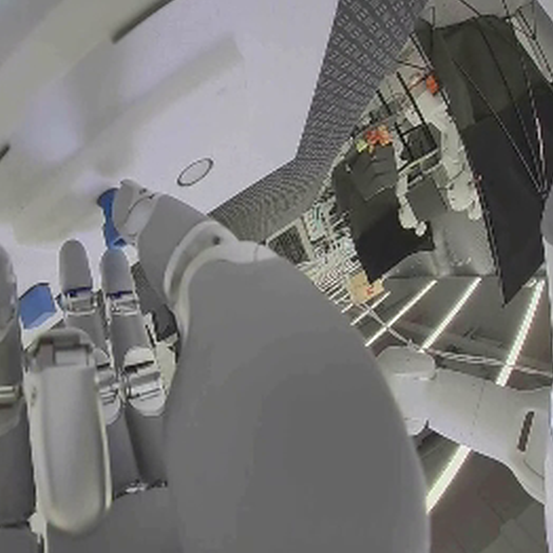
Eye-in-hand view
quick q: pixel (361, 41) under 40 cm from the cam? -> Yes
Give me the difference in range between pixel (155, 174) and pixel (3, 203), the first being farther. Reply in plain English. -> Relative to the camera, pixel (155, 174) is deeper than pixel (3, 203) by 6.0 cm.
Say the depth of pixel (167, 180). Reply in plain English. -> From the lens, pixel (167, 180) is about 14.4 cm away.
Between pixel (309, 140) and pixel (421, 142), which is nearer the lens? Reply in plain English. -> Between pixel (421, 142) and pixel (309, 140), the lens is nearest to pixel (309, 140).
